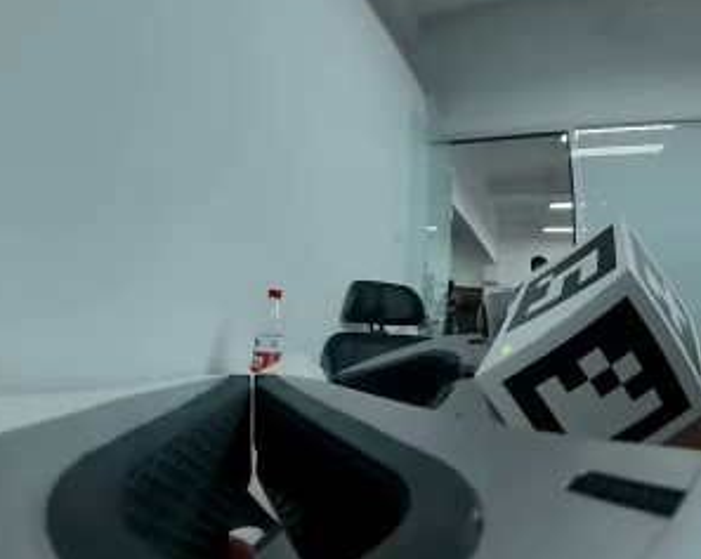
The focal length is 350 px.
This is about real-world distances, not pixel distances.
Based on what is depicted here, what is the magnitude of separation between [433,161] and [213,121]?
1.940 metres

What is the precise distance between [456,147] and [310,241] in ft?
6.857

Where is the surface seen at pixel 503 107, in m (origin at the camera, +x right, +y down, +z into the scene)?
(1.190, -1.205, 2.463)

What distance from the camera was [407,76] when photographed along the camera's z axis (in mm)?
1965

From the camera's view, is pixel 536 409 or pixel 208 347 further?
pixel 208 347

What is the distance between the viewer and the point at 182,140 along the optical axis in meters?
0.642

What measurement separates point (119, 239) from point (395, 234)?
1.474m

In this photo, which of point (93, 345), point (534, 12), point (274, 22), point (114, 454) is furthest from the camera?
point (534, 12)

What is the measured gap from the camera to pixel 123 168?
533mm

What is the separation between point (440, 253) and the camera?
249.9cm

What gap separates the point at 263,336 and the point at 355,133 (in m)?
0.936

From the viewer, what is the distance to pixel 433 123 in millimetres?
2402

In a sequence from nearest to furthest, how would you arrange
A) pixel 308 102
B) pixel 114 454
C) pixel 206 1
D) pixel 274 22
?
pixel 114 454 < pixel 206 1 < pixel 274 22 < pixel 308 102

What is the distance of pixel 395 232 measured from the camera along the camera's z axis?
1.863 meters

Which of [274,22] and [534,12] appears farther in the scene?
[534,12]

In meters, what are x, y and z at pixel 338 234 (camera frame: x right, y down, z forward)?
(-0.040, -0.161, 1.301)

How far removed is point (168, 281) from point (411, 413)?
68.9cm

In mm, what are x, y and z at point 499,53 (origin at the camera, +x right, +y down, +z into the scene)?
(1242, -1658, 2432)

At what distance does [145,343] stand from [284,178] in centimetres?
58.9

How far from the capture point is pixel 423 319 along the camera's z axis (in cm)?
156.4

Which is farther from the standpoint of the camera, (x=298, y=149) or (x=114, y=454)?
(x=298, y=149)

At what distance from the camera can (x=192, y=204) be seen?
69.0 centimetres

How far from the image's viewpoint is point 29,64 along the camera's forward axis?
0.338m
